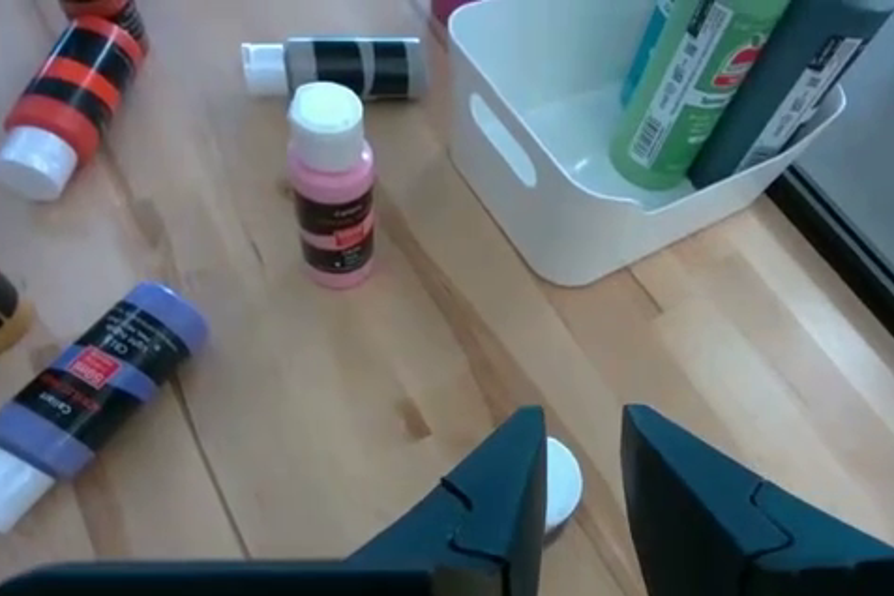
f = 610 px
how far is it the pink bottle located at <330, 158> to the white cap located at <36, 160>
(a) 0.055 m
(b) 0.034 m
(c) 0.091 m
(d) 0.149 m
=> d
Confirm or deny: the pink bottle located at <330, 158> is wider than 0.02 m.
(a) Yes
(b) No
=> a
Which is further into the scene, the pink bottle located at <330, 158> or the orange bottle located at <60, 115>?
(a) the pink bottle
(b) the orange bottle
=> b
Tell me the distance from the camera to the white cap located at <36, 160>.
(a) 0.535 m
(b) 0.267 m
=> b
